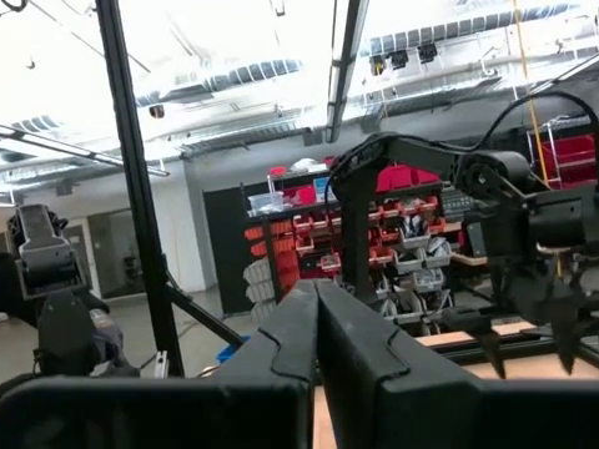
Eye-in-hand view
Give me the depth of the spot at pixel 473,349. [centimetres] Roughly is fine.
Its depth is about 77 cm.
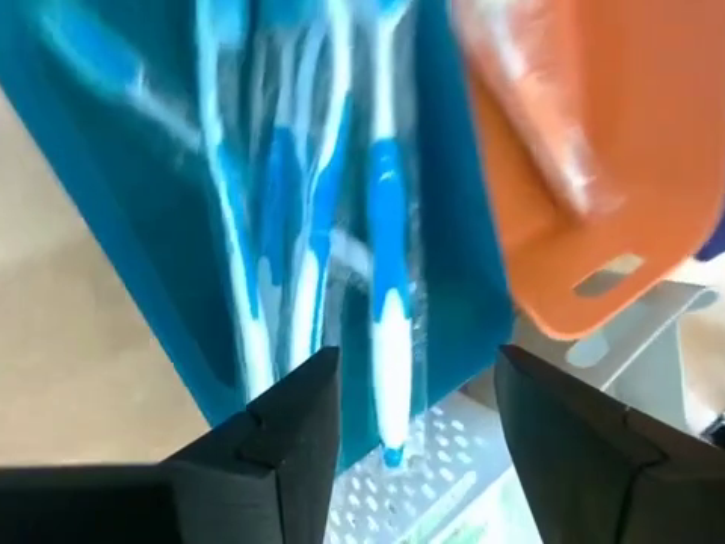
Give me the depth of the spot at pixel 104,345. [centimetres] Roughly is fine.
Its depth is about 19 cm.
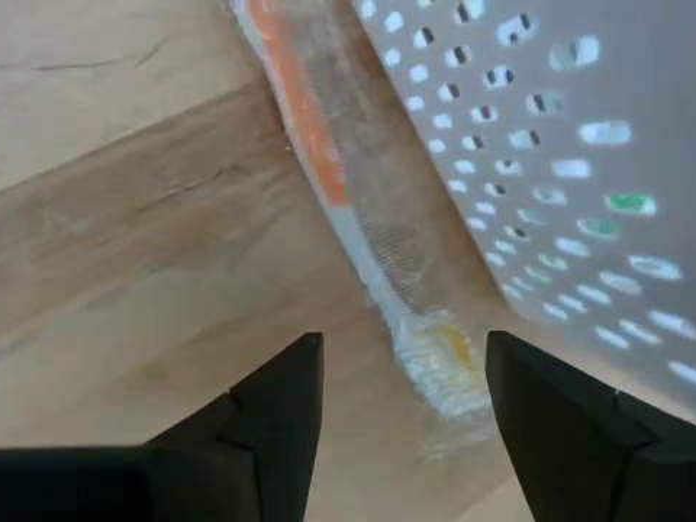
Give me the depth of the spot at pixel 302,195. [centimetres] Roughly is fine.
Its depth is about 12 cm.
